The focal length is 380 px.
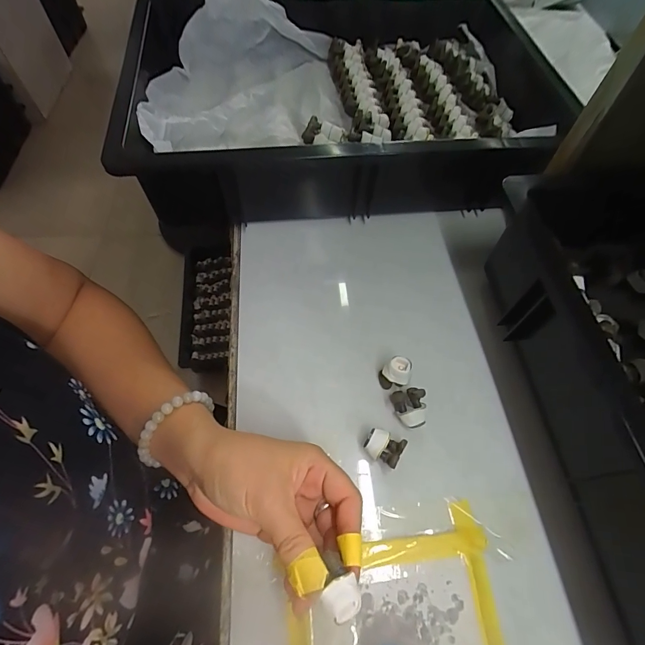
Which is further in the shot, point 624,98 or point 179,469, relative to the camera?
point 624,98

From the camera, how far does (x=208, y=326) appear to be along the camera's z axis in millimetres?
1213

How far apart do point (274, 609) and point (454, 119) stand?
502mm

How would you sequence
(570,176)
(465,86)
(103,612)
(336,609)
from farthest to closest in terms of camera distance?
(465,86)
(570,176)
(103,612)
(336,609)

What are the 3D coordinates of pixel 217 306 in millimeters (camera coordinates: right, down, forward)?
(-349, -52, 1251)

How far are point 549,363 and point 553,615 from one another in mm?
182

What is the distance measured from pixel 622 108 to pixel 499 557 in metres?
0.341

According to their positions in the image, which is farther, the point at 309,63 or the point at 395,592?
the point at 309,63

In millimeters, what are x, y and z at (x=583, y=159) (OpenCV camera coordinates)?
(223, -139, 322)

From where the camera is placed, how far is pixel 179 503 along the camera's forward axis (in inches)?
13.81

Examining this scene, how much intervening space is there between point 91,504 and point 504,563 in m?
0.273

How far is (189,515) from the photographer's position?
353mm

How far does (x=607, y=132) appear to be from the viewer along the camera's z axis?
30.2 cm

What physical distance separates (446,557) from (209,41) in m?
0.589

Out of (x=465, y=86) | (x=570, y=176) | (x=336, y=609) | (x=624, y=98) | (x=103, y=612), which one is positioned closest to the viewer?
(x=336, y=609)

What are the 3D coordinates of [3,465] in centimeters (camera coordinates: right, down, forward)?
(-15.5, 7.0, 18.4)

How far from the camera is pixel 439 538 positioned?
26.3 cm

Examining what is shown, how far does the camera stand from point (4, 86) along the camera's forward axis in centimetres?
172.3

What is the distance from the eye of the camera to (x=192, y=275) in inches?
51.25

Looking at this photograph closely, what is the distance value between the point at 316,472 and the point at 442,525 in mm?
108

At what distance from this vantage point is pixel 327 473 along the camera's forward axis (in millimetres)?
238

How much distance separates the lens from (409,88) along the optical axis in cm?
45.6

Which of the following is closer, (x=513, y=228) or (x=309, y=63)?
(x=513, y=228)
